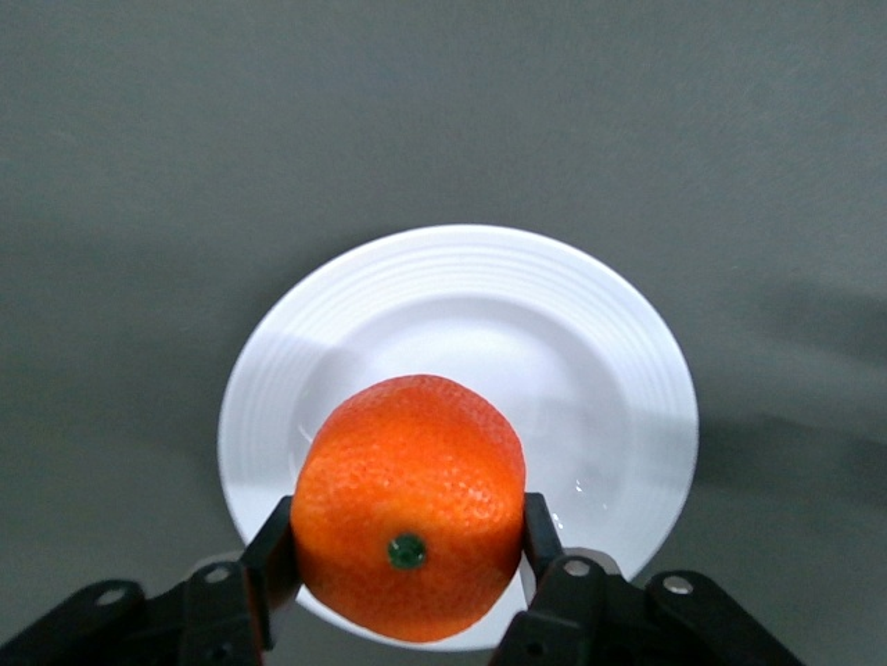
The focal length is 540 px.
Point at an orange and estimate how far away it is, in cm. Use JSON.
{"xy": [408, 514], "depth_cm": 12.7}
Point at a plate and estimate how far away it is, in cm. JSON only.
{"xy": [509, 312], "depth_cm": 24.6}
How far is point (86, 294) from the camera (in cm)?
25.1
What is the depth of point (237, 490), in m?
0.25
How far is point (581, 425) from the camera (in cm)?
27.0
